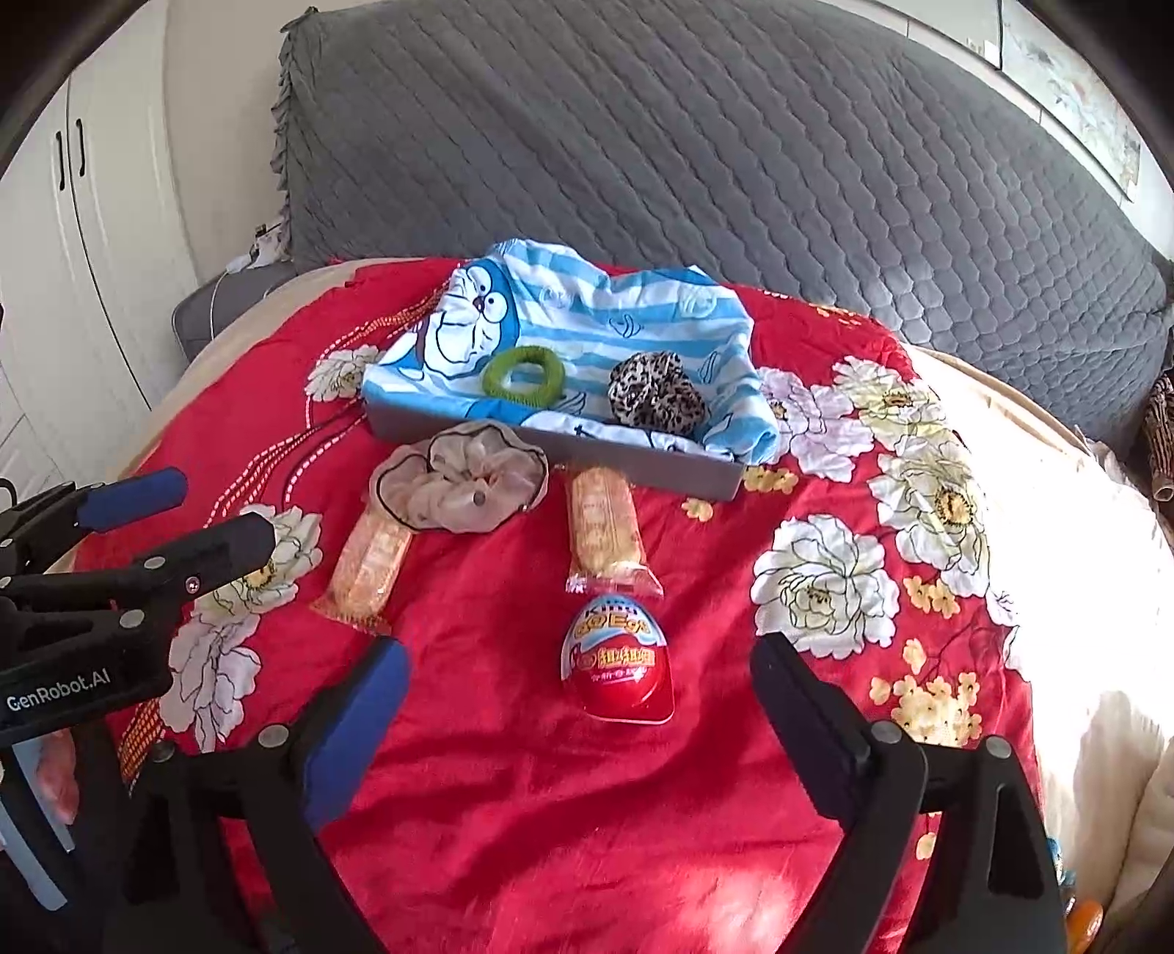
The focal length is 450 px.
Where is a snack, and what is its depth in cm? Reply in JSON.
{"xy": [609, 558], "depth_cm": 25.0}
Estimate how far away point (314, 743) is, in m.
0.07
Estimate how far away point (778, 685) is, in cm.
9.2
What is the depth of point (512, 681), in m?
0.23
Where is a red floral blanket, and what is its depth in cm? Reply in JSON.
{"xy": [507, 820], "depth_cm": 17.4}
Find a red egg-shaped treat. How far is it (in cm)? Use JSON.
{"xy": [613, 647], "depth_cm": 20.0}
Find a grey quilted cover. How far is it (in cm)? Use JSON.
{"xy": [658, 140], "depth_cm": 48.5}
